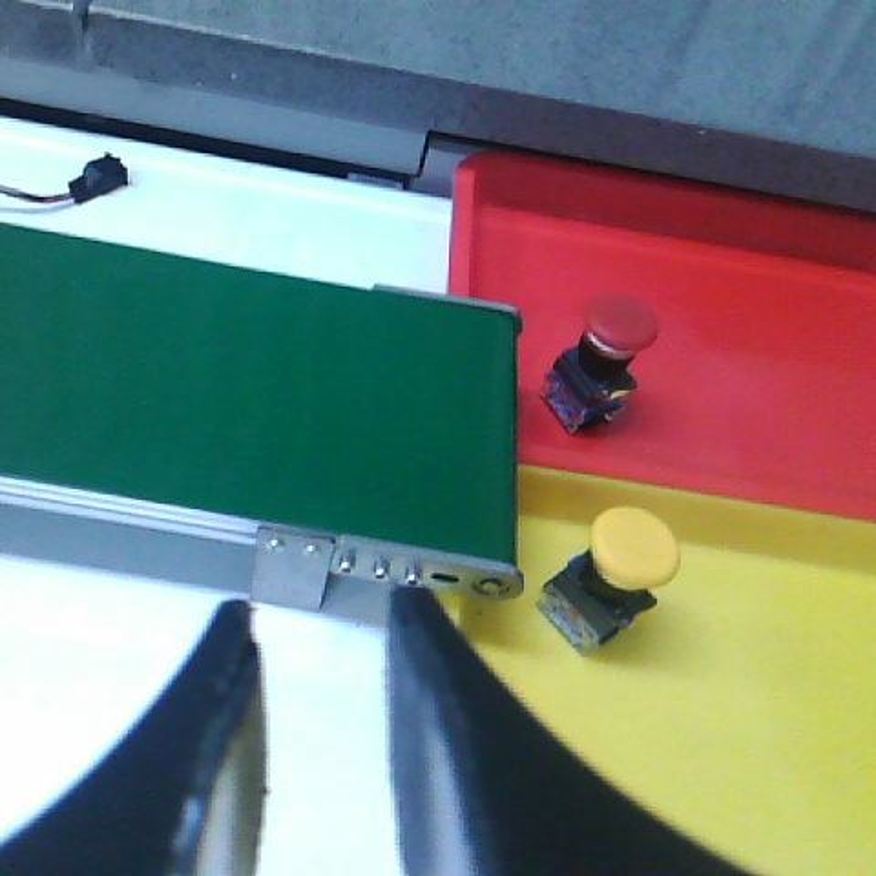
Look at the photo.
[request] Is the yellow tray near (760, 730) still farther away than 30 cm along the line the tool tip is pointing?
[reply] Nope.
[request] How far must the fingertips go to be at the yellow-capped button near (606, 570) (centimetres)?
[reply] 28.6 cm.
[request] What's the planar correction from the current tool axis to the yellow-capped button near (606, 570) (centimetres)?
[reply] 11.6 cm to the right, then 12.0 cm down.
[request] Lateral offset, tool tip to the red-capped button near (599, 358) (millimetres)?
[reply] 141 mm to the right.
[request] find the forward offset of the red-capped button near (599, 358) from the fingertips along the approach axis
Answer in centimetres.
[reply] 34.8 cm.
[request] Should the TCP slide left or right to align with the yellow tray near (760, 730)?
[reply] Right.
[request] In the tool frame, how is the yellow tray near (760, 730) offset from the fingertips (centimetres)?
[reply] 19.8 cm to the right, then 20.8 cm down, then 24.0 cm forward.
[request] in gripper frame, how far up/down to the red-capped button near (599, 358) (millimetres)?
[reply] 64 mm down.
